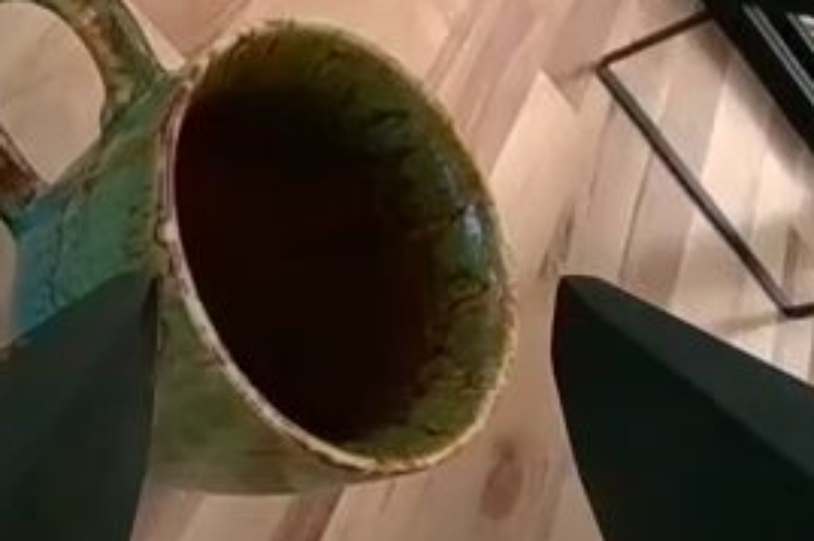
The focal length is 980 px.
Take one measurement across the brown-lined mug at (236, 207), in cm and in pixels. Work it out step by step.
Physical size ≈ 11.5 cm
Endpoints: (14, 287), (453, 129)
Apparent size = √((453 - 14)² + (287 - 129)²) = 467 px
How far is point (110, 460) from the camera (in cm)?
8.8
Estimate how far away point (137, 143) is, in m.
0.20
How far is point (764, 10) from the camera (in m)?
0.65
